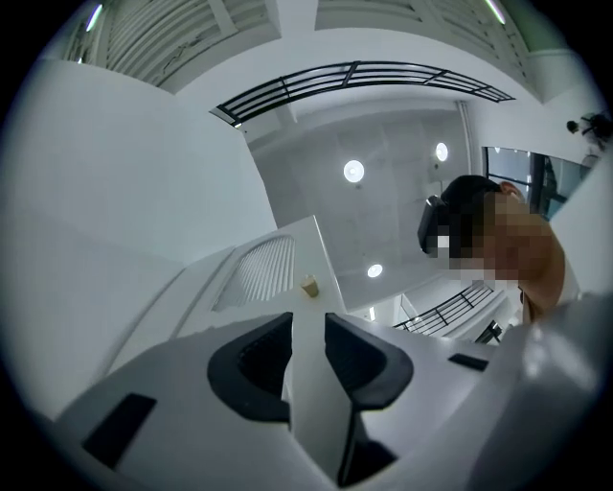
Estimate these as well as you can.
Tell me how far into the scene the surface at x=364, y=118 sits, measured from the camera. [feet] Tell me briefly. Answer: 9.1 feet, roughly.
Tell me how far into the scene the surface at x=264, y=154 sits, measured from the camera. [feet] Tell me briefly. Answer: 11.8 feet, roughly.
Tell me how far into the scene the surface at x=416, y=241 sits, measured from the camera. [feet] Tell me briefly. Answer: 16.6 feet, roughly.
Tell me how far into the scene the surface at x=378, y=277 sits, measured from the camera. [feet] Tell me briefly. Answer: 18.4 feet, roughly.
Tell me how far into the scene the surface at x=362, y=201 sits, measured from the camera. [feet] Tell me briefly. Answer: 14.2 feet, roughly.
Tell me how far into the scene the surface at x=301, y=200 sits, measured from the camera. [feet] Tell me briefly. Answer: 14.2 feet, roughly.
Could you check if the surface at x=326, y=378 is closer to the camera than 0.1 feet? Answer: no
